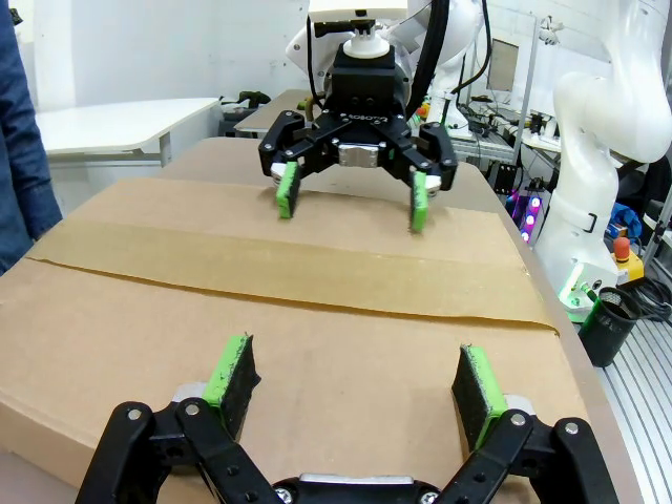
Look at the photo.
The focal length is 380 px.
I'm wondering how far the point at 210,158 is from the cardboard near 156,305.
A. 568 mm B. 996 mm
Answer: A
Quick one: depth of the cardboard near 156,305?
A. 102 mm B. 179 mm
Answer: B
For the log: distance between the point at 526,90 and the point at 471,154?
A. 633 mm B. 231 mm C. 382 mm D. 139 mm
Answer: C
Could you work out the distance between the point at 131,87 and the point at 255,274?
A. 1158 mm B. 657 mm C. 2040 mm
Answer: C
